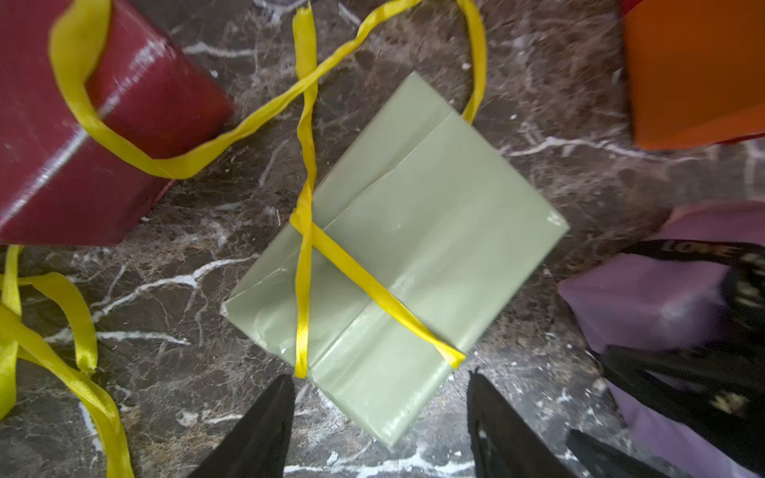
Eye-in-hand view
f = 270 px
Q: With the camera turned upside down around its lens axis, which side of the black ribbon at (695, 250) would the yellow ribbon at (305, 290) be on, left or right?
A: right
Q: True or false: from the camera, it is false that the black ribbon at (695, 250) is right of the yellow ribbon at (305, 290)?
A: false
